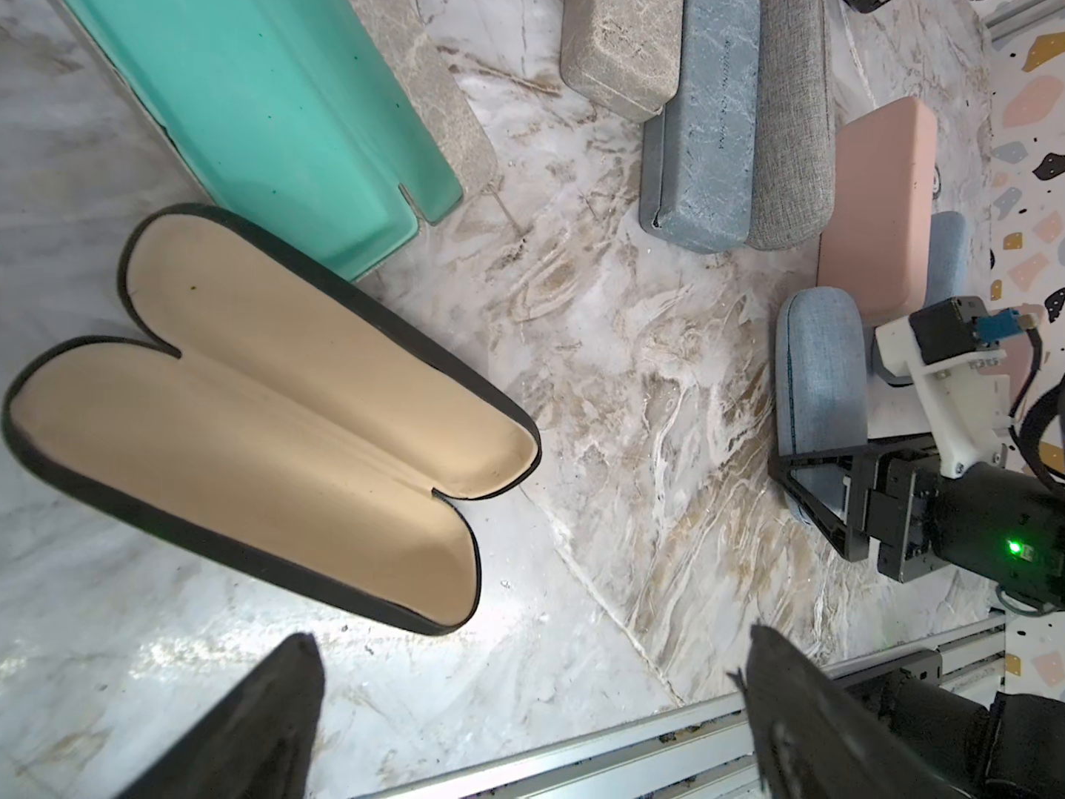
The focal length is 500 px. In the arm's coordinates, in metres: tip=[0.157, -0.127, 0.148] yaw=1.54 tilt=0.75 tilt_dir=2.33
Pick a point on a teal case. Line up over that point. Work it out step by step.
Teal case: pixel (208, 0)
Going straight down, the gripper lands at: (356, 512)
Gap right in the image ≈ -0.055 m
Gap up in the image ≈ 0.184 m
Image right, in the arm's axes = (cos(yaw), sin(yaw)) = (cos(1.54), sin(1.54)) = (0.031, 1.000)
Image up, in the arm's axes = (-sin(yaw), cos(yaw)) = (-1.000, 0.031)
Move = gap right × image right + gap up × image up = -0.055 × (0.031, 1.000) + 0.184 × (-1.000, 0.031) = (-0.186, -0.049) m
Target = tip + move = (0.157, -0.127) + (-0.186, -0.049) = (-0.029, -0.176) m
Distance to move = √((-0.186)² + (-0.049)²) = 0.192 m
Lined up before the move (within 0.02 m)? 0.192 ≥ 0.02, so no
